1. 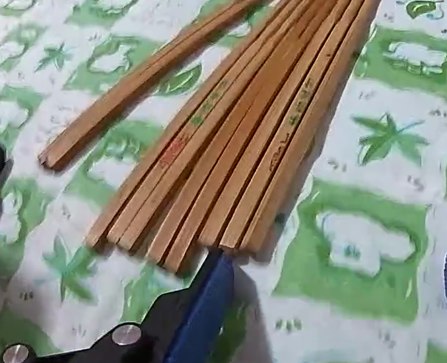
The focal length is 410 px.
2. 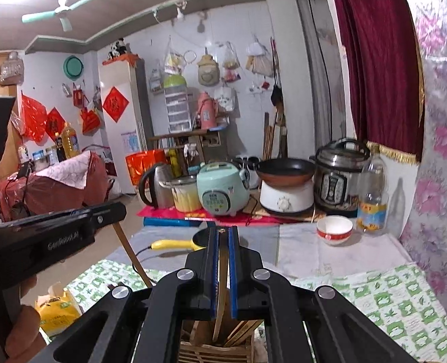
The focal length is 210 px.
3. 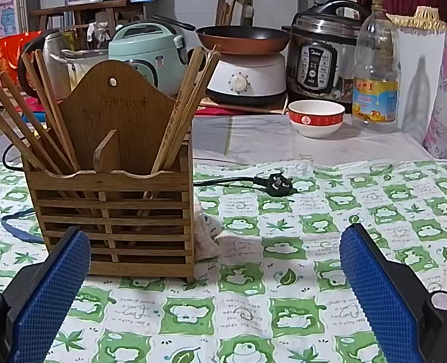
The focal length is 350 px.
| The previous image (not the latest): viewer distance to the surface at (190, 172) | 212.1 centimetres |
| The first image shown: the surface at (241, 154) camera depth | 15.1 centimetres |
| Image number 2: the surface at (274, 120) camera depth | 216.7 centimetres |
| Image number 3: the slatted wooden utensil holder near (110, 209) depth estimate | 28.4 centimetres |
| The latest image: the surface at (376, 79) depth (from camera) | 66.3 centimetres |
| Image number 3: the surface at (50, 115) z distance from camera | 29.3 centimetres |
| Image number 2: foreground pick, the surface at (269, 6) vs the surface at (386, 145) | the surface at (386, 145) |
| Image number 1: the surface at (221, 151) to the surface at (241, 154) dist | 0.7 centimetres |
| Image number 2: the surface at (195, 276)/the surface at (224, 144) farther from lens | the surface at (224, 144) |
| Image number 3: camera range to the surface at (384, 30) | 64.7 centimetres |
